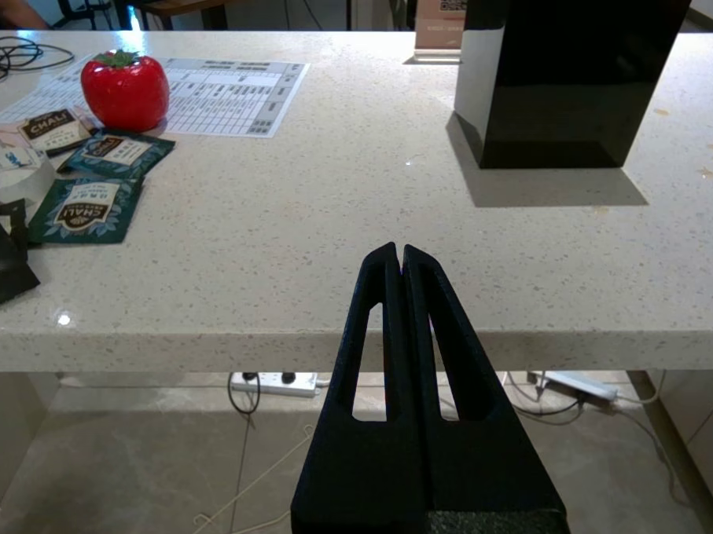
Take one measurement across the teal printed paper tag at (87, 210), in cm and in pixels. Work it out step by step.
Actual span ~ 7.4 cm
Edge pixels: (38, 210), (134, 211)
Apparent span = sqrt((134 - 38)**2 + (211 - 210)**2) = 96 px
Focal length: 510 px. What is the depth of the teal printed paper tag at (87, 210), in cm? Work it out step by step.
Depth = focal length * actual span / apparent span = 510 * 7.4 / 96 = 39.3 cm
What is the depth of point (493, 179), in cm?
45.2
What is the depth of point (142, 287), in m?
0.34
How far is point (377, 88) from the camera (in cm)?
60.5
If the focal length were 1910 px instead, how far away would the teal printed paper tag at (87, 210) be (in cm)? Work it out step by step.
Depth = focal length * actual span / apparent span = 1910 * 7.4 / 96 = 147.2 cm
